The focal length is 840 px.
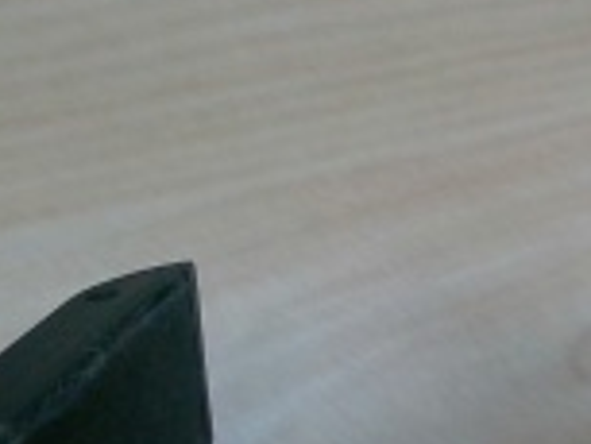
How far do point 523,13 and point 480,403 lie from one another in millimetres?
86

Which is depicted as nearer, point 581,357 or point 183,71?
point 581,357

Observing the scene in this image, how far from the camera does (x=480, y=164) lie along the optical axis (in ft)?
0.47

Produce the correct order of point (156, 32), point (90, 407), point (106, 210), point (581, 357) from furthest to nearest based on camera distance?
point (156, 32)
point (106, 210)
point (581, 357)
point (90, 407)

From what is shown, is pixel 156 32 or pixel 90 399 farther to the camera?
pixel 156 32

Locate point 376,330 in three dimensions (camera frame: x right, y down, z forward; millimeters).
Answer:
(12, 16, 127)

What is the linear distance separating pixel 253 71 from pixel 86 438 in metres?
0.10

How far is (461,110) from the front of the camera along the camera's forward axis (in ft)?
0.50

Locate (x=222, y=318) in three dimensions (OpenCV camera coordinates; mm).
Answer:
(-10, 15, 132)

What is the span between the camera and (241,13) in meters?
0.17

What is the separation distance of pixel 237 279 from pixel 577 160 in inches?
2.41

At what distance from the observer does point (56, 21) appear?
17.8 cm

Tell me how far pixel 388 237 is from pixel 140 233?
0.129 ft

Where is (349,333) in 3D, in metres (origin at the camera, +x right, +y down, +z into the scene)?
(0.008, 0.017, 0.127)

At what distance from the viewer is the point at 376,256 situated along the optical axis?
135 mm

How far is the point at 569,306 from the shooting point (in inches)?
4.90

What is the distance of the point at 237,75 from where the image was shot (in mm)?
163

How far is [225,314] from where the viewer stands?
132 millimetres

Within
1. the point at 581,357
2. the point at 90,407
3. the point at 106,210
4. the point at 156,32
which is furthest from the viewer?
the point at 156,32

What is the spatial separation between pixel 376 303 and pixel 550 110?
0.169 feet

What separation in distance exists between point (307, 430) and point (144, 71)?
0.08 metres

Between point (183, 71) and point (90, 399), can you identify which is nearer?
point (90, 399)

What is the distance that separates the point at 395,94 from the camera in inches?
6.16
